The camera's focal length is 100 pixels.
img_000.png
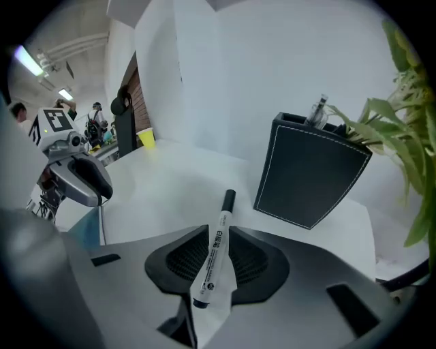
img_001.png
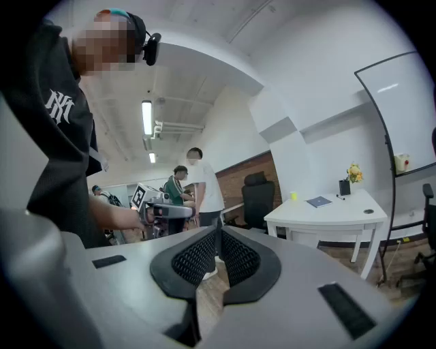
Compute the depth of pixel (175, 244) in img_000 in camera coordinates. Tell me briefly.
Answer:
Depth: 63 mm.
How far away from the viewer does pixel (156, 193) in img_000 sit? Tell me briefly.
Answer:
About 185 mm.
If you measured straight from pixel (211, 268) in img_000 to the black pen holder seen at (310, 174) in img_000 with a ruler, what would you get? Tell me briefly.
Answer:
~142 mm
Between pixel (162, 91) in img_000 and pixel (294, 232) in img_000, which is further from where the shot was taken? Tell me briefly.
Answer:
It's pixel (162, 91) in img_000.
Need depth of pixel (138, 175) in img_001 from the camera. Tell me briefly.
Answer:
About 4125 mm.
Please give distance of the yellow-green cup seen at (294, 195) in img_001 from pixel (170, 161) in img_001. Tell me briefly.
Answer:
Around 5112 mm, point to point.
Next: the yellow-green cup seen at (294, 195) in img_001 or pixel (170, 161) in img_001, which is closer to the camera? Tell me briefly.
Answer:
The yellow-green cup seen at (294, 195) in img_001 is the nearer one.
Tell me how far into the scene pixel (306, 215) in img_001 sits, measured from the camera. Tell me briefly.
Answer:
540 mm from the camera.
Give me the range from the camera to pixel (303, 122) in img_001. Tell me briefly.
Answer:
831 mm, roughly.
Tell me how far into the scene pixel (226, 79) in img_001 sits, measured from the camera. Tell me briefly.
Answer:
I'd estimate 863 mm.
